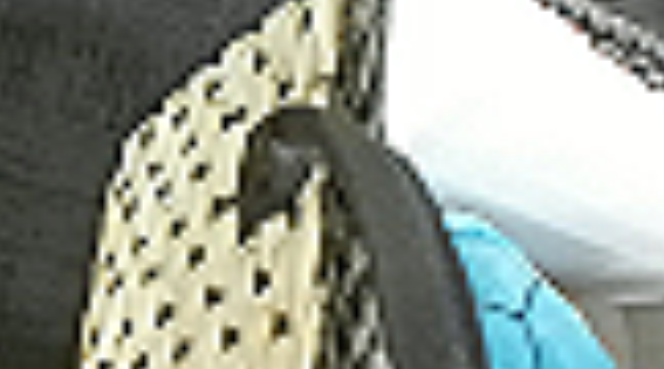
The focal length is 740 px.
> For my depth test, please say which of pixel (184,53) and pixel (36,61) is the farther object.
Pixel (184,53) is more distant.
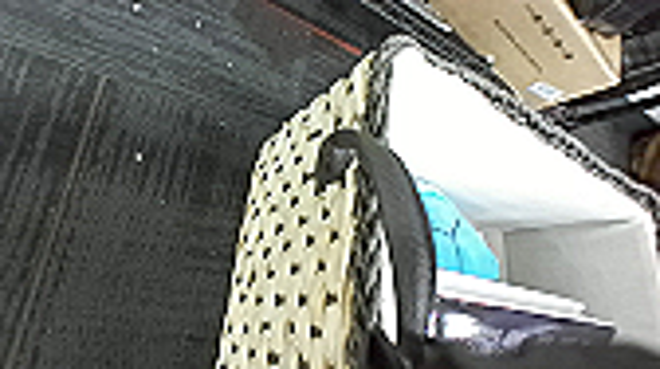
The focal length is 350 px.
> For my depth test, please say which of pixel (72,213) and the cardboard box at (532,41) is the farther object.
The cardboard box at (532,41) is more distant.
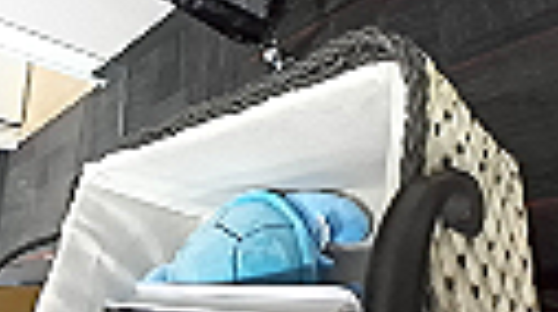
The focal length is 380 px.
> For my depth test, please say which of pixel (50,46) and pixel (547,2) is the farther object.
Pixel (50,46) is more distant.
